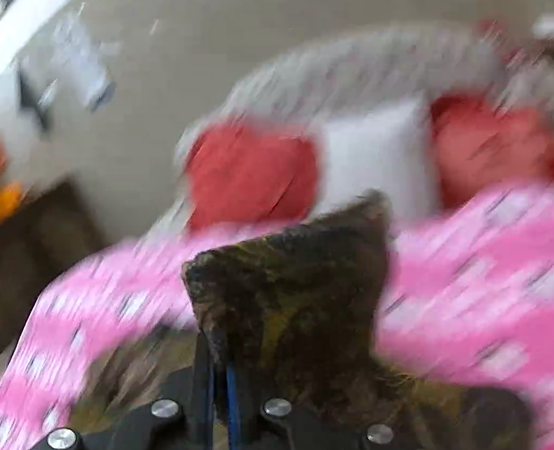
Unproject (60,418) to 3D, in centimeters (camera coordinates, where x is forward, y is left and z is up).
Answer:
(31.8, 28.5, -26.3)

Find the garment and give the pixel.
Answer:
(297, 287)

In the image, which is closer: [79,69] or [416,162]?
[416,162]

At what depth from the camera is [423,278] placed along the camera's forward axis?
1.224 feet

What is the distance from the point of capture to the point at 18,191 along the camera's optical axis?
137.0 cm

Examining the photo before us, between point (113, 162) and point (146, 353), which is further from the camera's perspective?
point (113, 162)

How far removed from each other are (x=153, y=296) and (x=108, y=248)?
5.207ft

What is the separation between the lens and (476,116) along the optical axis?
67.7cm

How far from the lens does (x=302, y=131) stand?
2.637ft

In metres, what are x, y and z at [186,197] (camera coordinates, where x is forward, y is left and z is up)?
(1.122, 0.314, 0.098)

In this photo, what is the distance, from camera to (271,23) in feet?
3.378

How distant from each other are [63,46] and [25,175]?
0.967 meters

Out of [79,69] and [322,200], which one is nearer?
[322,200]

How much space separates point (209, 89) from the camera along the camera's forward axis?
1.206 metres

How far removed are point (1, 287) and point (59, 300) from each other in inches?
50.22

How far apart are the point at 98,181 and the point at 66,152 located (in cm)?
26.8

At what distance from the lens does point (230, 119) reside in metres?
0.954

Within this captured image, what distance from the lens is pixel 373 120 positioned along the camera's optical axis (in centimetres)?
75.4
